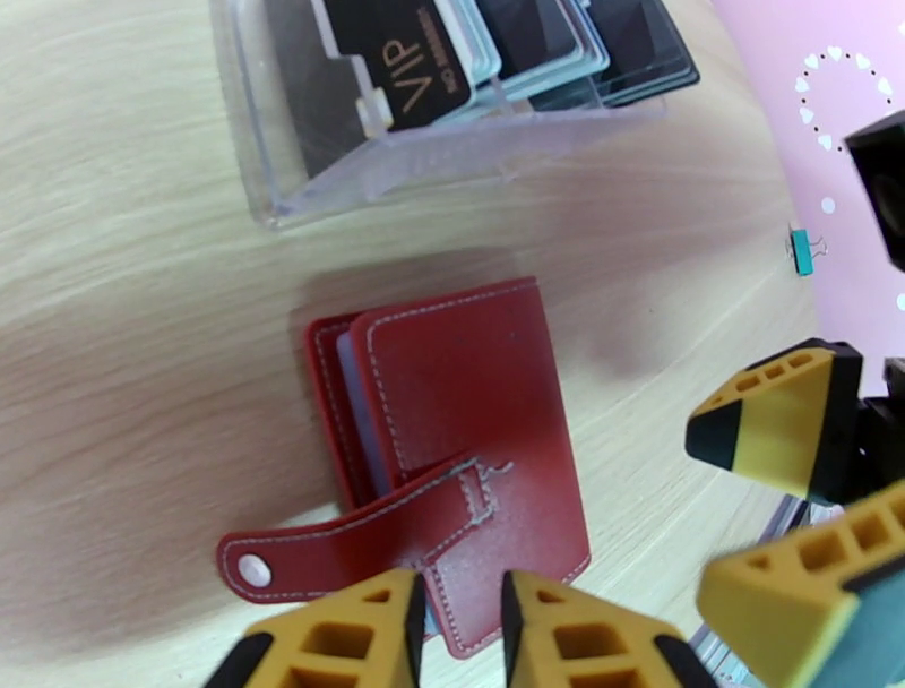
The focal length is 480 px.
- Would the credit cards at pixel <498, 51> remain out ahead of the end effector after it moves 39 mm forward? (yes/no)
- Yes.
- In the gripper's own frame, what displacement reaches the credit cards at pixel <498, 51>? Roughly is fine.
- Right: 1 cm, then up: 11 cm, then forward: 7 cm.
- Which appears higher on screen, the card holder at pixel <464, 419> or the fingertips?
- The card holder at pixel <464, 419>.
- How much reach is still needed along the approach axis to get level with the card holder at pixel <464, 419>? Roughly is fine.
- 5 cm.
